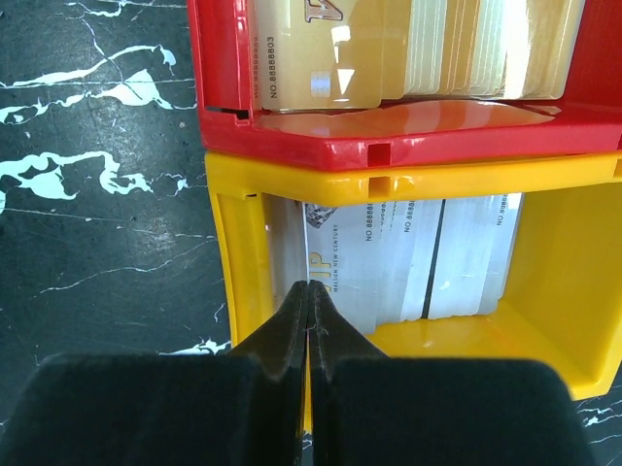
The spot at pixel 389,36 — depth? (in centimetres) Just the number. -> 15.7
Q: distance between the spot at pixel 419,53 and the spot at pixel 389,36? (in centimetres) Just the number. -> 1.5
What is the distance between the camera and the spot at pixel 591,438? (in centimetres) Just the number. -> 33.4
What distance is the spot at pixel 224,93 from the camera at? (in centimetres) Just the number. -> 13.5
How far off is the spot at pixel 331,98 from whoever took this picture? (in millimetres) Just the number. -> 167
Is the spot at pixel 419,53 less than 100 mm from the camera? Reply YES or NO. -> NO
